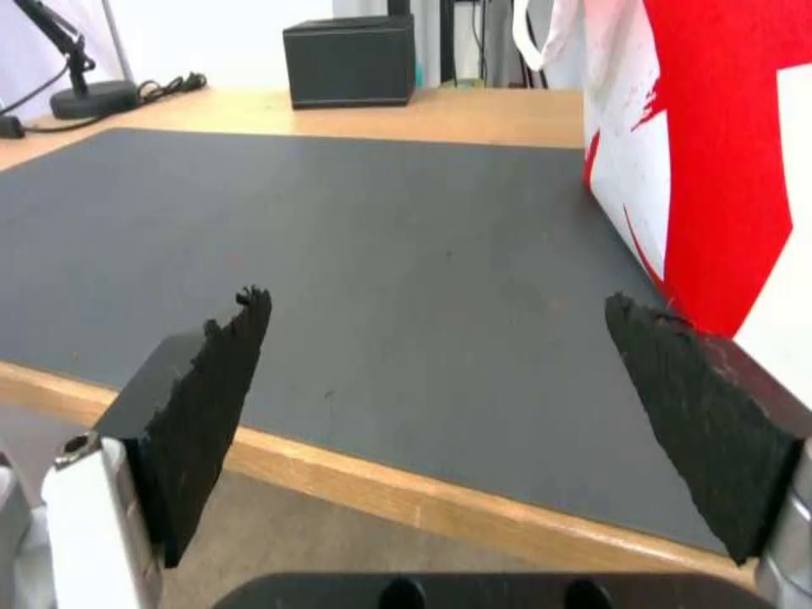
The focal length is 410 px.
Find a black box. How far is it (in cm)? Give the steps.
Pixel: (345, 62)
Edge pixels: (287, 66), (415, 59)
Apparent size = sqrt((415 - 287)^2 + (66 - 59)^2) = 128 px
True size ≈ 21.1 cm
Depth = focal length * true size / apparent size = 410 * 21.1 / 128 = 67.6 cm
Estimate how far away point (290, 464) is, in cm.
22.6
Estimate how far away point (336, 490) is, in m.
0.221
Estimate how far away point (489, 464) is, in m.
0.211
